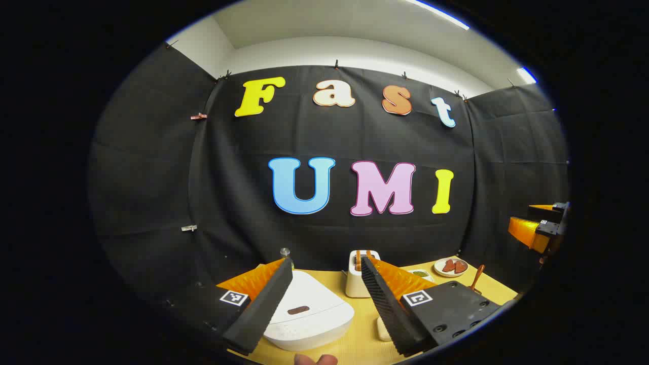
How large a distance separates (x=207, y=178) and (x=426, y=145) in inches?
50.94

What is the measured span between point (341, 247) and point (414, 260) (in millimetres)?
477

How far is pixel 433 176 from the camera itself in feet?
2.611

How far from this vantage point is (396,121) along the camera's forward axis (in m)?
0.804

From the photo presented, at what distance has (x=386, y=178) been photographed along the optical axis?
0.792 m

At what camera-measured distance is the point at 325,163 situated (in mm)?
790

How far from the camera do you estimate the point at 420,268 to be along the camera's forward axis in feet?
2.106

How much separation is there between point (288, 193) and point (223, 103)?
791 mm

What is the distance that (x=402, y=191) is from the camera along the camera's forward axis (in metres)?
0.790

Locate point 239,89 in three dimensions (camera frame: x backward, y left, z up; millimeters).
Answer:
(-766, 555, 696)

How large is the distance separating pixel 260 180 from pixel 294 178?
17.9cm

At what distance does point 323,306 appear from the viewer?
31.5 cm

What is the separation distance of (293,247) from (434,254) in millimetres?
866

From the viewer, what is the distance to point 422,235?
0.776 metres

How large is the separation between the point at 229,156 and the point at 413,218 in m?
1.076

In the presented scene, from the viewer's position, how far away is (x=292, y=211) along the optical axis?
0.776 meters

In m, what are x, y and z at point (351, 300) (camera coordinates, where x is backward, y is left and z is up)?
(-0.473, -0.103, -0.511)

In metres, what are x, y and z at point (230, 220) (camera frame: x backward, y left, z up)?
(-0.759, 0.516, -0.218)
